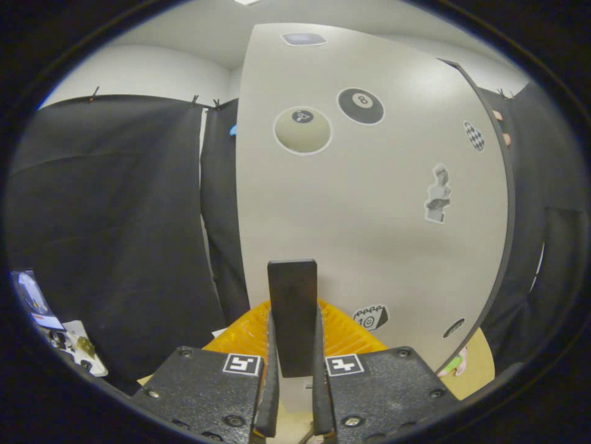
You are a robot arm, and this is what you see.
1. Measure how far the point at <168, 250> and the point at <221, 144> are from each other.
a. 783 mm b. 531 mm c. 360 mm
a. 783 mm
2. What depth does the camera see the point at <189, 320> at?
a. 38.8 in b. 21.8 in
a. 38.8 in
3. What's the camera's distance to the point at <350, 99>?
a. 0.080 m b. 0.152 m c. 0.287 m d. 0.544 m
b. 0.152 m
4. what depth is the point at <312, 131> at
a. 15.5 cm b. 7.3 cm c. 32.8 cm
a. 15.5 cm
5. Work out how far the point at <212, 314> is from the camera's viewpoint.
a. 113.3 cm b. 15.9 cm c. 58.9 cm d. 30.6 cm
a. 113.3 cm
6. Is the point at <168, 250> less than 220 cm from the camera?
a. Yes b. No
a. Yes
